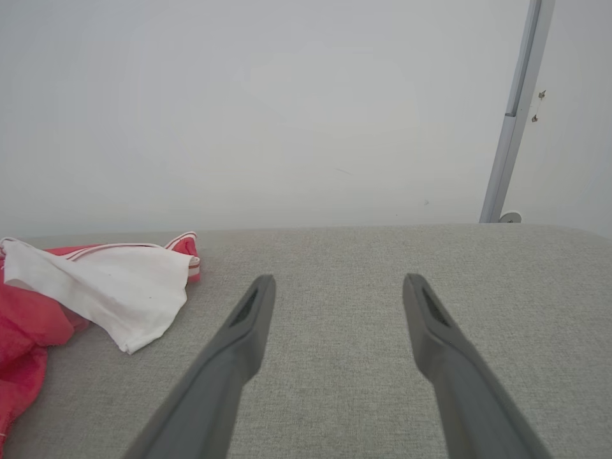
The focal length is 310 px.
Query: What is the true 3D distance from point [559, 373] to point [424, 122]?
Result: roughly 15.7 inches
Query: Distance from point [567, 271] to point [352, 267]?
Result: roughly 9.1 inches
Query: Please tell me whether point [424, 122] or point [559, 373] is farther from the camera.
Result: point [424, 122]
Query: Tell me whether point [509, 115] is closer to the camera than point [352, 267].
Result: no
